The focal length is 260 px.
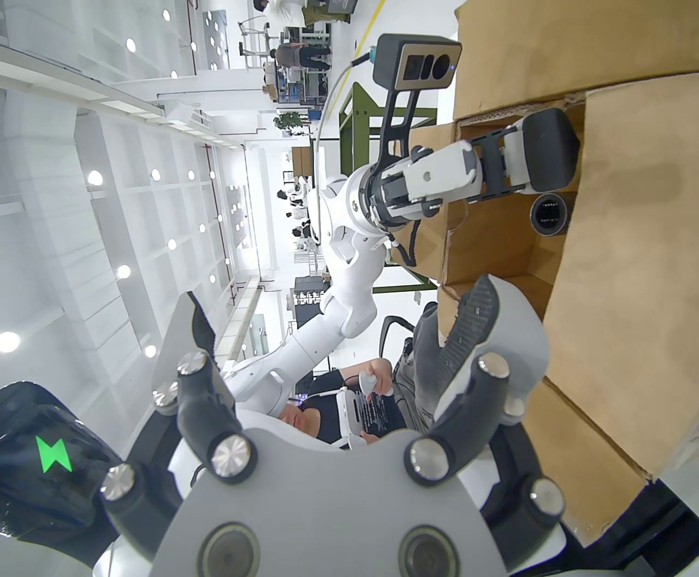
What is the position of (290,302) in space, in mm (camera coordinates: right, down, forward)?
(-1313, 660, 7045)

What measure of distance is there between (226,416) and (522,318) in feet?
0.297

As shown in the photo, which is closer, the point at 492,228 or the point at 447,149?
the point at 447,149

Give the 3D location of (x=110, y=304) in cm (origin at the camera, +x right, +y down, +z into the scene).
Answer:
(-404.4, 46.2, 445.3)

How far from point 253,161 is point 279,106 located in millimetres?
2041

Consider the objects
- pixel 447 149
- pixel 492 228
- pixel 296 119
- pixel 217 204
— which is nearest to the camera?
pixel 447 149

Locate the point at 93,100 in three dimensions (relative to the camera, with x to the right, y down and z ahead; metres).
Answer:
(-4.139, -3.004, 4.031)

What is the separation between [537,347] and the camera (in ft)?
0.242

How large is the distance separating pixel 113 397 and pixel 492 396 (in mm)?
6125

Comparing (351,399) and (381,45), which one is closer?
(381,45)

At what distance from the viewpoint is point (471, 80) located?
0.270 m

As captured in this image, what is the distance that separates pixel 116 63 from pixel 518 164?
668.9 centimetres

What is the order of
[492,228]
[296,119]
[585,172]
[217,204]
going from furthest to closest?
[217,204]
[296,119]
[492,228]
[585,172]

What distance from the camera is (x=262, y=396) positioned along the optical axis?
1.725ft

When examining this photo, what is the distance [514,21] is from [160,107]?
22.383 feet

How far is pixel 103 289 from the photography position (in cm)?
435.2

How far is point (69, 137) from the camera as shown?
386.0 centimetres

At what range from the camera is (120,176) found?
182.82 inches

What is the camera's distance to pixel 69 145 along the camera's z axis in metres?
3.867

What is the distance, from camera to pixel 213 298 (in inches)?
280.41

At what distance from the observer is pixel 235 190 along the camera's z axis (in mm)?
7160

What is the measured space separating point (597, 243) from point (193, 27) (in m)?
8.295

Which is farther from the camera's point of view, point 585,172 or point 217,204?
point 217,204
